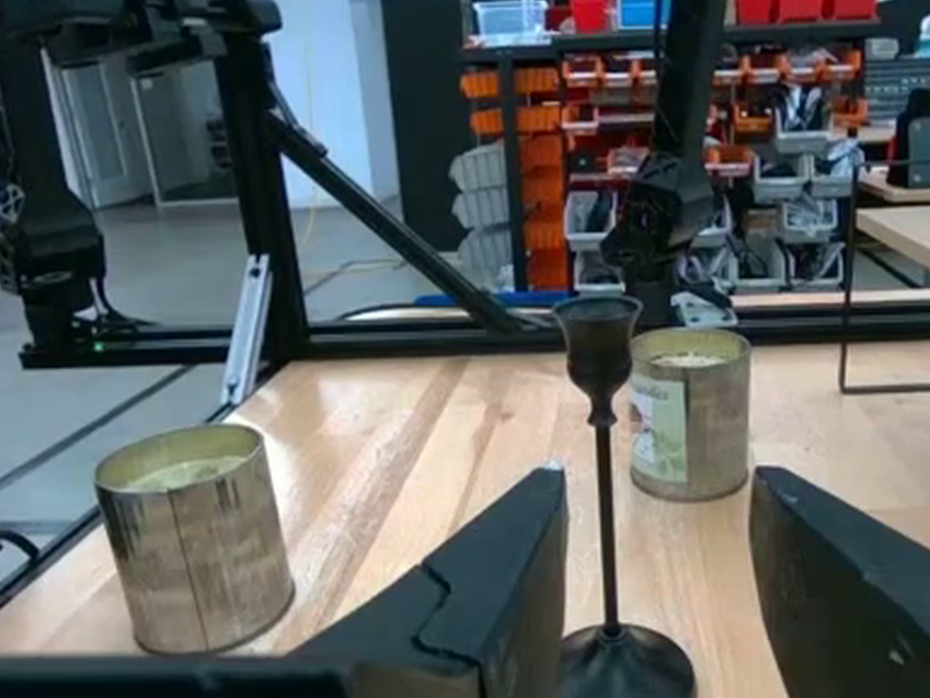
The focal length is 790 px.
fingertips—the black candle holder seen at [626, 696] distance (centimeters)?

23.5

